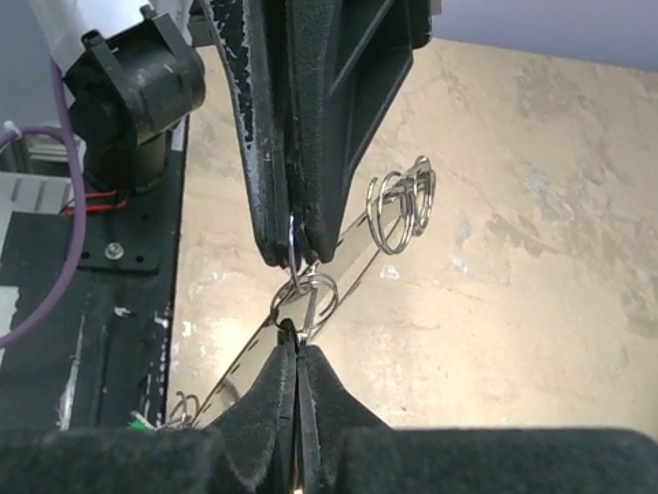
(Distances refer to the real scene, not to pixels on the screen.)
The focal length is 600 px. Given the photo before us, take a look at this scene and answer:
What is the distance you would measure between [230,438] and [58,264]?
406 millimetres

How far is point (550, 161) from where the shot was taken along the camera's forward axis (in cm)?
64.9

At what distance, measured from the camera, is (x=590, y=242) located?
23.49 inches

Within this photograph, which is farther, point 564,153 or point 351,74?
point 564,153

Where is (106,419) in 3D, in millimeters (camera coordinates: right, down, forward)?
(-149, 115, 394)

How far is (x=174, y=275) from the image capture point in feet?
1.540

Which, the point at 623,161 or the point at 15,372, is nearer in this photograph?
the point at 15,372

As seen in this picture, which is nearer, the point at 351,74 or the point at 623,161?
the point at 351,74

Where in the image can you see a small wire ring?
(302, 288)

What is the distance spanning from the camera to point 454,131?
63.9 cm

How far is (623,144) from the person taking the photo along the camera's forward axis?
695mm

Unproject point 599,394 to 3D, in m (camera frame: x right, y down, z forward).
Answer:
(0.224, 0.122, 0.502)

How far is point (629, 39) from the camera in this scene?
786 millimetres

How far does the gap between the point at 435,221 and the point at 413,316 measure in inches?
4.19

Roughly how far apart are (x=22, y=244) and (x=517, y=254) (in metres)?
0.427

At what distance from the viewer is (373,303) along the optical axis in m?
0.496

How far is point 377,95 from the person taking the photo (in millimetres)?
167

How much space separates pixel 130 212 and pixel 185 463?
472 millimetres
